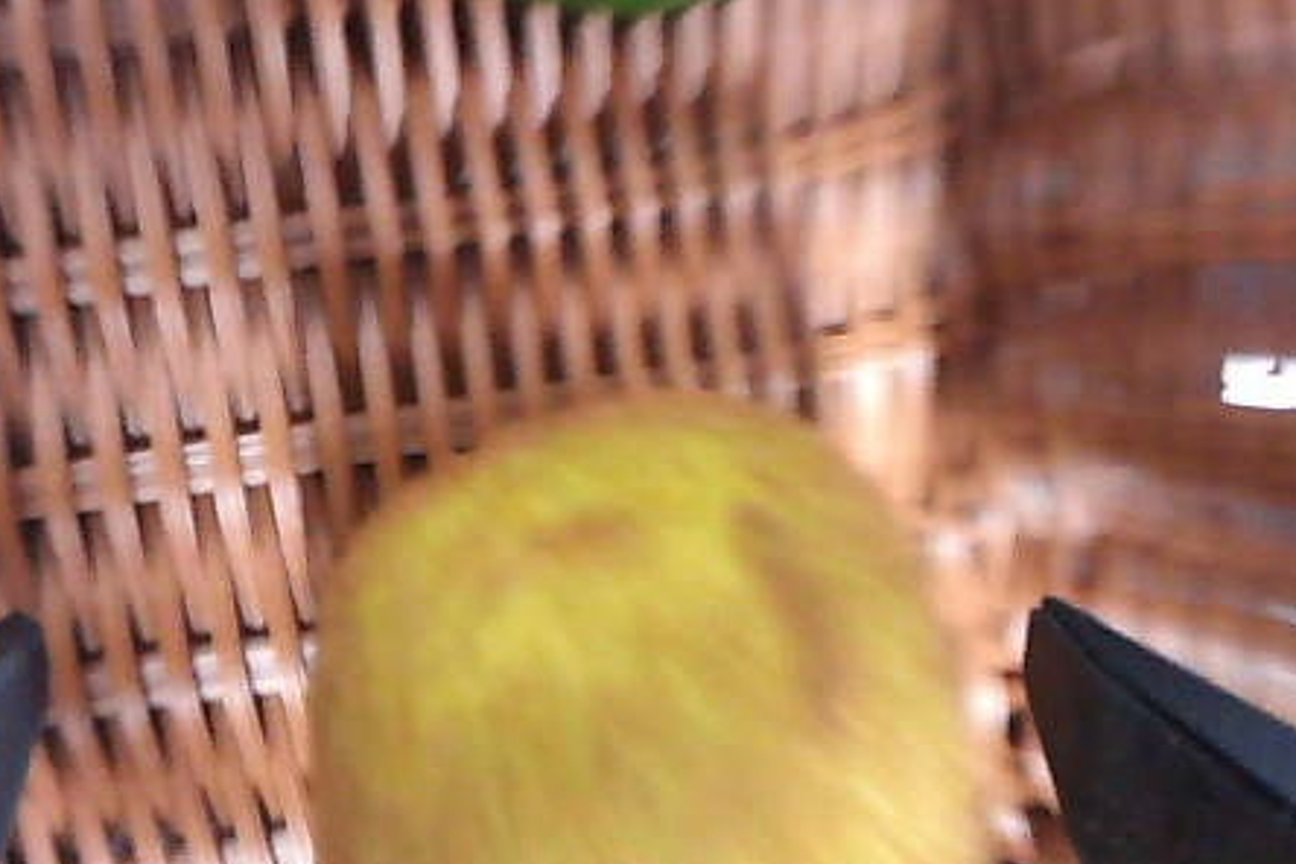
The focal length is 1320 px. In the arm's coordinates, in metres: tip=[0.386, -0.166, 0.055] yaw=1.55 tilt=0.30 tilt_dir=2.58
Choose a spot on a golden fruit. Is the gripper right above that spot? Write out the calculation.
Golden fruit: pixel (655, 751)
Where the gripper would land: (552, 643)
Offset right in the image ≈ 0.003 m
Offset up in the image ≈ 0.002 m
Image right, in the arm's axes = (cos(yaw), sin(yaw)) = (cos(1.55), sin(1.55)) = (0.021, 1.000)
Image up, in the arm's axes = (-sin(yaw), cos(yaw)) = (-1.000, 0.021)
Move = offset right * image right + offset up * image up = 0.003 * (0.021, 1.000) + 0.002 * (-1.000, 0.021) = (-0.002, 0.003) m
Target = tip + move = (0.386, -0.166) + (-0.002, 0.003) = (0.384, -0.163) m
Distance to move = sqrt((-0.002)^2 + 0.003^2) = 0.004 m
Lined up (within 0.02 m)? 0.004 < 0.02, so yes
